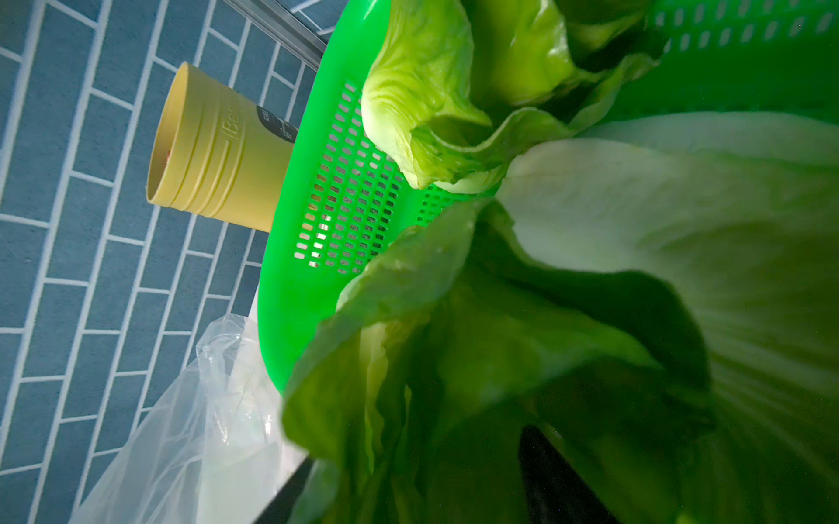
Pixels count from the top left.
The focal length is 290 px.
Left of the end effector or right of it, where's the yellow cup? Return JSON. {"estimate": "left"}
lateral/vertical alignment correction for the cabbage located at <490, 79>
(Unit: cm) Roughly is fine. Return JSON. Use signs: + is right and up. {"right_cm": 2, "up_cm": 10}
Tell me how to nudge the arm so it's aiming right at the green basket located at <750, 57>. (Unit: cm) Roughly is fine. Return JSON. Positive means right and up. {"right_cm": 15, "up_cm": 11}
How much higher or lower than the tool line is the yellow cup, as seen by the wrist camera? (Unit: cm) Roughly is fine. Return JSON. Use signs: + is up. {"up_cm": 7}
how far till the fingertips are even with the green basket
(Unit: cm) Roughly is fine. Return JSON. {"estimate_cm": 10}
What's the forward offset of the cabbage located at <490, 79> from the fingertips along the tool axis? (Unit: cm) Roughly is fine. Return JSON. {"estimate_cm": 6}
